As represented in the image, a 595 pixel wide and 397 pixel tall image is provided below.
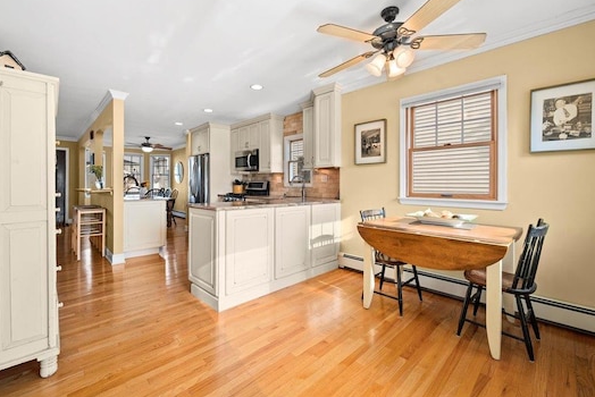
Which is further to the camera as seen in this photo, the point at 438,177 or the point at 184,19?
the point at 438,177

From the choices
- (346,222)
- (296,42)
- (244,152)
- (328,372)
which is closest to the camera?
(328,372)

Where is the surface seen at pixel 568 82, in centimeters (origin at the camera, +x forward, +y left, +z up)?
(211, -208, 90)

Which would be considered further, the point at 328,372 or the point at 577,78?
the point at 577,78

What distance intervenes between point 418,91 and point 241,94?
2336 mm

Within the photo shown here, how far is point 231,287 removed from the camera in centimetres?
256

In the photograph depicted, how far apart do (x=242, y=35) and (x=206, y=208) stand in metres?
1.55

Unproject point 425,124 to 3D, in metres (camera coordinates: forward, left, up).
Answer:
(2.98, -1.38, 0.81)

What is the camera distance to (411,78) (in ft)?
9.83

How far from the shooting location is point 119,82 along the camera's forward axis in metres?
3.39

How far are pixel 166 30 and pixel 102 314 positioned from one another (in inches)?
97.1

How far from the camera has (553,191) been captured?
2.23 metres

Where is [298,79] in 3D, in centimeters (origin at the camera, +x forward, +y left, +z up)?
(333, 0, 146)

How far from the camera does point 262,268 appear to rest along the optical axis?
281cm

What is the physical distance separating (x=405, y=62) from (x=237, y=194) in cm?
403

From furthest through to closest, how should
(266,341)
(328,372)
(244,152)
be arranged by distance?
1. (244,152)
2. (266,341)
3. (328,372)

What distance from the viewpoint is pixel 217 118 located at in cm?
535

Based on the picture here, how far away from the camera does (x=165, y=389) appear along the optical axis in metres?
1.55

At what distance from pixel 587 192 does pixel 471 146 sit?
88 centimetres

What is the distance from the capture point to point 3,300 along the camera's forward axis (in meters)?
1.46

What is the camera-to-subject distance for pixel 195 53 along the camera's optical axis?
265 centimetres

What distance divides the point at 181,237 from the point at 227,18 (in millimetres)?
4669

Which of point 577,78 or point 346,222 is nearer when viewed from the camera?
point 577,78
